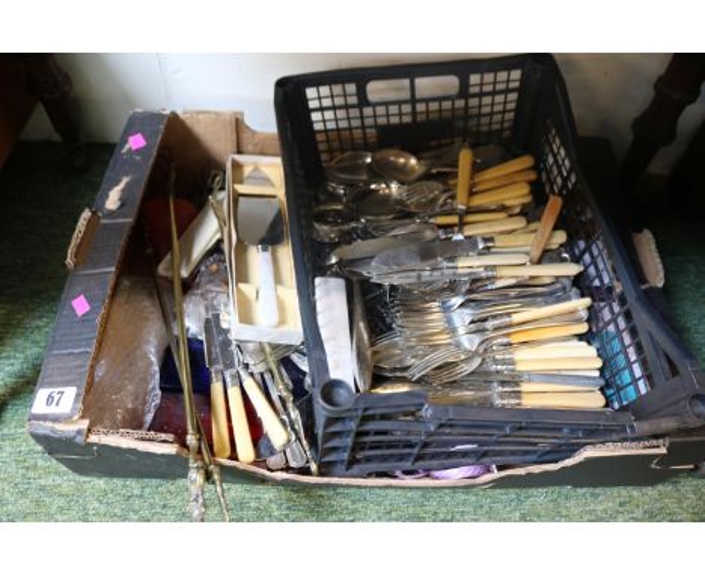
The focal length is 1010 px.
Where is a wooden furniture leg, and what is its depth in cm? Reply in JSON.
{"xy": [56, 101], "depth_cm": 140.6}
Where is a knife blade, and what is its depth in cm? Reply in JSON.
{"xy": [424, 255], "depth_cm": 119.8}
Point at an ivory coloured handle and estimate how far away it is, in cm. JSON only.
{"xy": [558, 363], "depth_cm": 116.3}
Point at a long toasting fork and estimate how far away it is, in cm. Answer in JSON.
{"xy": [189, 401], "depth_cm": 117.7}
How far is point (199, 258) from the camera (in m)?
1.32
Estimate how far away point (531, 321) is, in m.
1.18
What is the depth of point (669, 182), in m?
1.51
